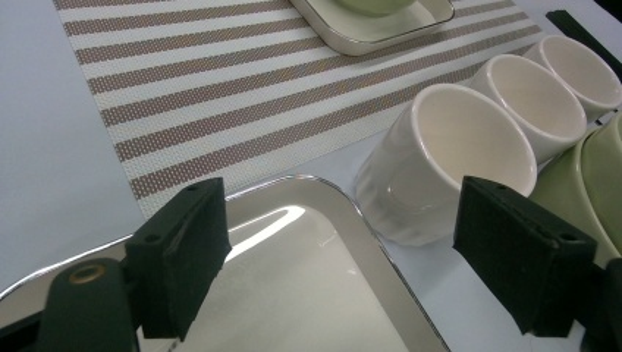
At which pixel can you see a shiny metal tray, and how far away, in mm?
(294, 292), 152 mm

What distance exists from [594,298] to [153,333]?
89 mm

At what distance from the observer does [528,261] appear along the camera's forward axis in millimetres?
68

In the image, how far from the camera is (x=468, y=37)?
314mm

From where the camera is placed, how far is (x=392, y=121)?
0.228 meters

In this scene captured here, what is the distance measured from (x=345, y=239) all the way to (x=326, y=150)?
6.0cm

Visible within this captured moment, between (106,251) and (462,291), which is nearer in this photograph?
(106,251)

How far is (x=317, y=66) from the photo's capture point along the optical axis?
0.760 ft

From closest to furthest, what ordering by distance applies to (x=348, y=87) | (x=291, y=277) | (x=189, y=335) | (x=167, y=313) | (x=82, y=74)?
1. (x=167, y=313)
2. (x=189, y=335)
3. (x=291, y=277)
4. (x=82, y=74)
5. (x=348, y=87)

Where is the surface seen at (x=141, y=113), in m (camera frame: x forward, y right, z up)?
(0.174, -0.093, 0.034)

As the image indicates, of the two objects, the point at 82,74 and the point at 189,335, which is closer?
the point at 189,335

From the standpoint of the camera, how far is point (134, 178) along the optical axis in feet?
0.514

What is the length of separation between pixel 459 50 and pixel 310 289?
265 mm

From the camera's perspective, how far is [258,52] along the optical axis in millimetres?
221

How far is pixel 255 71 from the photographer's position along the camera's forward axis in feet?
0.696

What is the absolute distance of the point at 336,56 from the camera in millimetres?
243

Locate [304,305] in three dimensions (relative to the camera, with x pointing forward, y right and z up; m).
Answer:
(0.150, -0.003, -0.061)

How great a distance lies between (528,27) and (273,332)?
426 mm
